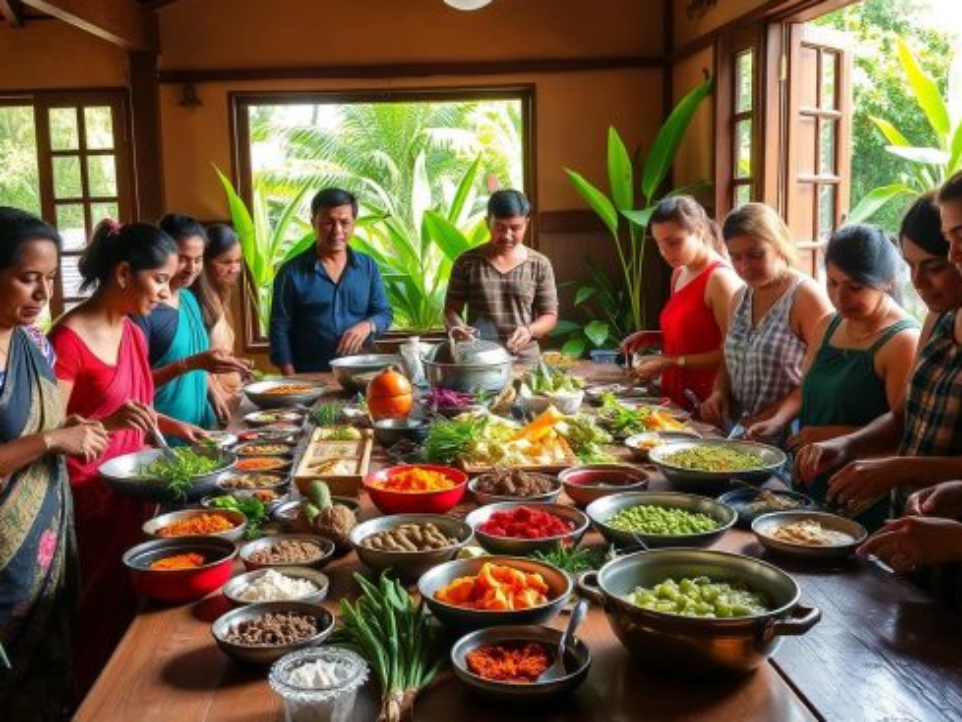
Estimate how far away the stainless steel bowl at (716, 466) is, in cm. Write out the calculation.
Opposite edges: (651, 463), (785, 458)
True size ≈ 33.1 cm
Size in pixels = √((785 − 651)² + (463 − 458)²) = 134 px
Focal length ≈ 970 px
Depth = focal length × true size / size in pixels = 970 × 33.1 / 134 = 239.6 cm
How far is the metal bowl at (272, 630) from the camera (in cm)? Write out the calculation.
Opposite edges: (212, 637), (335, 619)
True size ≈ 20.4 cm
Size in pixels = √((335 − 212)² + (637 − 619)²) = 124 px
Depth = focal length × true size / size in pixels = 970 × 20.4 / 124 = 159.6 cm
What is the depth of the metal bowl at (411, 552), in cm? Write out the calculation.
Opposite edges: (349, 536), (472, 536)
True size ≈ 23.7 cm
Size in pixels = 472 − 349 = 123 px
Depth = focal length × true size / size in pixels = 970 × 23.7 / 123 = 186.9 cm
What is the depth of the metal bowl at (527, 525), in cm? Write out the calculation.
Opposite edges: (465, 523), (589, 523)
True size ≈ 25.7 cm
Size in pixels = 589 − 465 = 124 px
Depth = focal length × true size / size in pixels = 970 × 25.7 / 124 = 201.0 cm
